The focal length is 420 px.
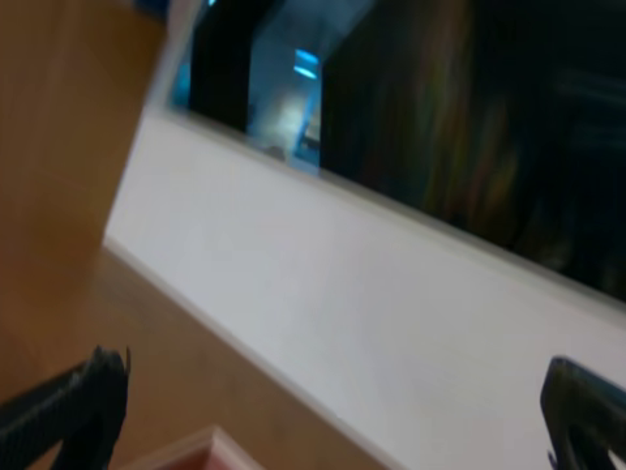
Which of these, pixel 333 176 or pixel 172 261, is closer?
pixel 333 176

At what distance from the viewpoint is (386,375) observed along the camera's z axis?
0.68 m

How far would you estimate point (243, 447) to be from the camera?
0.58 meters

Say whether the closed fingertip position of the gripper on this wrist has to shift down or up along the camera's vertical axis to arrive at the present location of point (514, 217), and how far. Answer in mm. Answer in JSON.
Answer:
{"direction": "up", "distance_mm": 63}

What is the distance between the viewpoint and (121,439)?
1.714 ft

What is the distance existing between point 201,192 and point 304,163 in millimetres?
240

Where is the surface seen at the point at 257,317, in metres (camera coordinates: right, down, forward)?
(-0.106, 0.160, 0.824)

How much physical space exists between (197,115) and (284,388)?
2.226 feet

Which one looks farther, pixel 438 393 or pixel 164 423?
pixel 438 393

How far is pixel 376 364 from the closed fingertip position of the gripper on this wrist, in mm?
629

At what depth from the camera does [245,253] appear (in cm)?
84.7

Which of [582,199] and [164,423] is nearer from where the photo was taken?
[164,423]

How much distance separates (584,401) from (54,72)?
106.3 centimetres

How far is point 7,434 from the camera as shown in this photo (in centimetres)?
6.3

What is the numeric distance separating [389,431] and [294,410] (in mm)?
159

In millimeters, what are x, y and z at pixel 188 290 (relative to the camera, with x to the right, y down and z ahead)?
(-268, 119, 927)

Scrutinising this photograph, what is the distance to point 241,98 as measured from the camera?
993mm

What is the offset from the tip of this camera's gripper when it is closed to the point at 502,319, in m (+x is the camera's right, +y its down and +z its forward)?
(0.267, 0.086, 0.497)

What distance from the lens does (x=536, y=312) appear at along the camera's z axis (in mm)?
569

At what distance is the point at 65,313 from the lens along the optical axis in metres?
0.73

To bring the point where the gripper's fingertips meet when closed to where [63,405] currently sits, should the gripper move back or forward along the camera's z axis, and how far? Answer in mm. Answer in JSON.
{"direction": "back", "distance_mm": 20}

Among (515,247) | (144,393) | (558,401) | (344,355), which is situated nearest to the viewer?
(558,401)

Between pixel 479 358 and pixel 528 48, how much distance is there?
514mm

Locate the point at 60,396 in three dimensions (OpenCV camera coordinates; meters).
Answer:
(-0.043, 0.027, 0.074)

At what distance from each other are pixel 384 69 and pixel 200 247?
0.52m

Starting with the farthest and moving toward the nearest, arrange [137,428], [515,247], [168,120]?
[168,120] → [515,247] → [137,428]

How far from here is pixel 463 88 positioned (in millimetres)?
739
